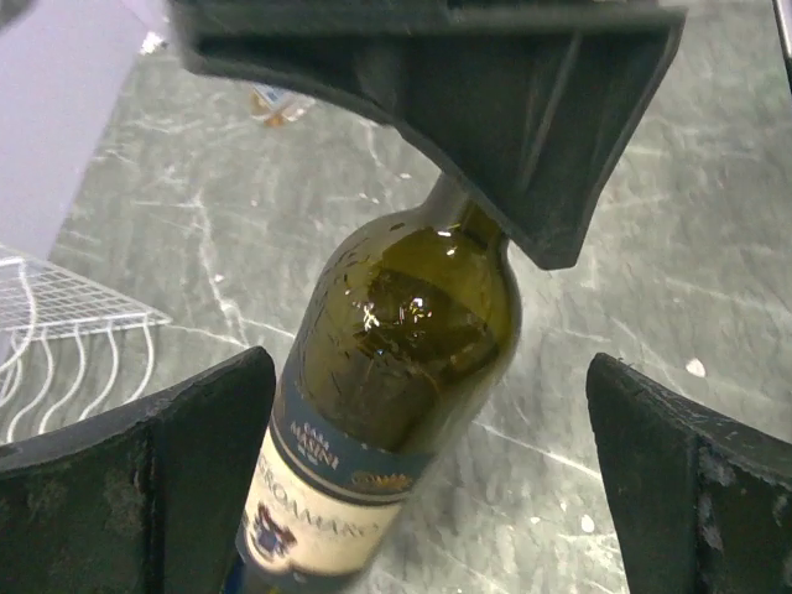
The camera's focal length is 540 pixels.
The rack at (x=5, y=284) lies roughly 400 millimeters from the fingertips.
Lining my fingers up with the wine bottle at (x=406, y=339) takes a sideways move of 7 millimeters left.
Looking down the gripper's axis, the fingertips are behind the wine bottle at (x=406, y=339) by 11 millimeters.
